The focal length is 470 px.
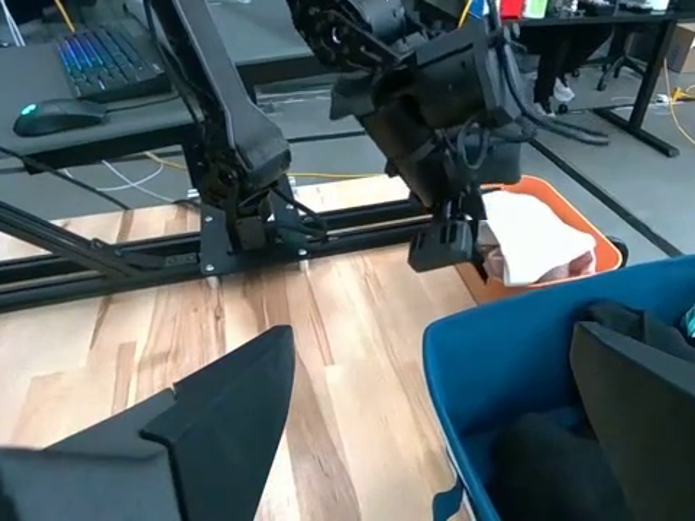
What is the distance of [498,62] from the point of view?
0.319 meters

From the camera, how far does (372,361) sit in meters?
0.469

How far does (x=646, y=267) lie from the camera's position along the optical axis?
0.354m

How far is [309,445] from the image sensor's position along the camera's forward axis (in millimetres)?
400

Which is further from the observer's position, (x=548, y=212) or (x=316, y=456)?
(x=548, y=212)

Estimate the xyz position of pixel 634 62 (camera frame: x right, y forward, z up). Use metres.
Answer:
(2.183, 3.334, 1.507)

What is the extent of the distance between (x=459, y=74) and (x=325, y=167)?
2340 mm

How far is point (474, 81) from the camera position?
0.316 m

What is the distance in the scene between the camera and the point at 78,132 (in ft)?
2.592

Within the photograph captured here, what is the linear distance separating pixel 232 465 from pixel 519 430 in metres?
0.296

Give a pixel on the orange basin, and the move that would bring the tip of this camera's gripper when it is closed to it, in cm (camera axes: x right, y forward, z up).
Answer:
(582, 225), offset (24.4, 39.7, 5.9)

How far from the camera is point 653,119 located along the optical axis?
10.500ft

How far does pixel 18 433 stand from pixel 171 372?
12.5 cm

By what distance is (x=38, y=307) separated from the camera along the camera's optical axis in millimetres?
556

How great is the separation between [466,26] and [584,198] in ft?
7.845

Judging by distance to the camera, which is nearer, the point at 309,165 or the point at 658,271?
the point at 658,271

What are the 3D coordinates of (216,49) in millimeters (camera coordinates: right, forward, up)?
(-125, 469, 204)

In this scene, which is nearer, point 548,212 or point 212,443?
point 212,443
